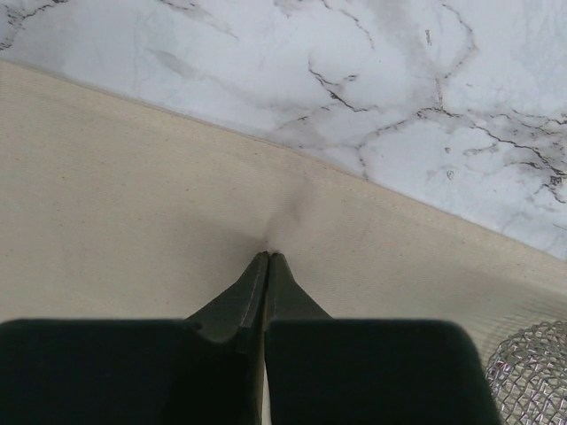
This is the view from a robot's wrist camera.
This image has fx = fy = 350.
1. How far off is point [539, 343] from whoever took this picture, in cm?
The depth is 16.1 centimeters.
2. How far off is point [346, 74] from whoever took this picture, in cm?
The depth is 14.1 centimeters.
3. How far off is point [273, 176] from whoever took this picture, in cm?
The depth is 14.5 centimeters.
4. How far off is point [30, 238] from whoever took this picture, in cm?
The depth is 14.3 centimeters.
5. How far off is point [469, 59] from whoever took this picture, in cm?
The depth is 14.3 centimeters.
6. How far off is point [182, 201] from whoever took this picture, in cm?
The depth is 14.4 centimeters.
7. Quick one: depth of point [207, 131], in cm?
The depth is 14.1 centimeters.
8. How far is it from point [273, 176] over to point [346, 74], in cm?
5.1 centimeters or so.
